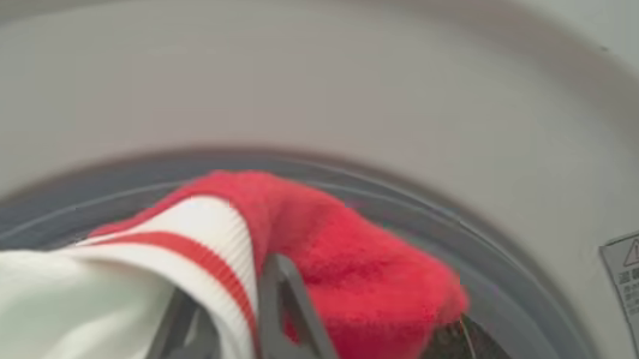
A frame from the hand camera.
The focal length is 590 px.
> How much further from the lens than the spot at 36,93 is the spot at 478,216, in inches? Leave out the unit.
1.9
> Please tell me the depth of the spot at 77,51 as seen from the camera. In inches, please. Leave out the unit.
6.2
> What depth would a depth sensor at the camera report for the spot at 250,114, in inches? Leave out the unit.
6.9
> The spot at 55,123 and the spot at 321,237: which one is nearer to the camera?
spot at 321,237
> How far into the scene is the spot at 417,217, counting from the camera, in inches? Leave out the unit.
7.7
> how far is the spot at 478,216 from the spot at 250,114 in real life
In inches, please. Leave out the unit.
3.3
